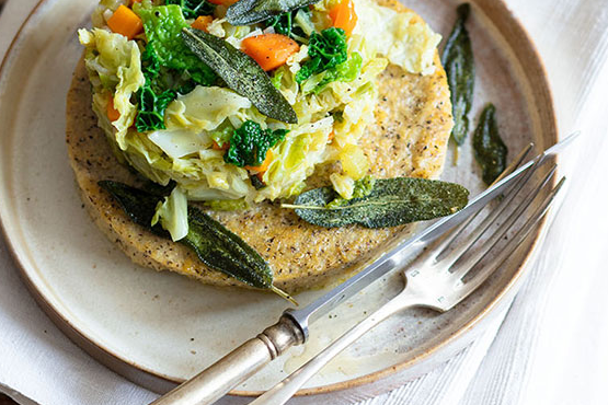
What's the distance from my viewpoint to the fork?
The estimated depth of the fork from the camera is 711mm.
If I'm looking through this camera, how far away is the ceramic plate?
The camera is separated from the ceramic plate by 723mm.
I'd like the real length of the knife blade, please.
A ruler laid along the knife blade would read about 122mm.
